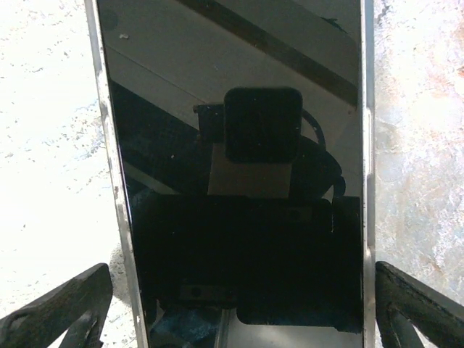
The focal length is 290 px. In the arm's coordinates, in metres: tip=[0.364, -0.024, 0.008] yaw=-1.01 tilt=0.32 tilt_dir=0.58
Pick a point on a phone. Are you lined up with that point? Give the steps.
Phone: at (237, 103)
Spot straight below the gripper: (240, 278)
Error right in the image: about -0.001 m
Error up in the image: about 0.055 m
Image right, in the arm's axes = (cos(yaw), sin(yaw)) = (cos(-1.01), sin(-1.01)) = (0.532, -0.847)
Image up, in the arm's axes = (-sin(yaw), cos(yaw)) = (0.847, 0.532)
Move = error right * image right + error up * image up = -0.001 * (0.532, -0.847) + 0.055 * (0.847, 0.532) = (0.046, 0.030) m
Goal = tip + move = (0.364, -0.024) + (0.046, 0.030) = (0.410, 0.006) m
Length of the move = sqrt(0.046^2 + 0.030^2) = 0.055 m
Lined up (within 0.02 m)? 0.055 >= 0.02, so no
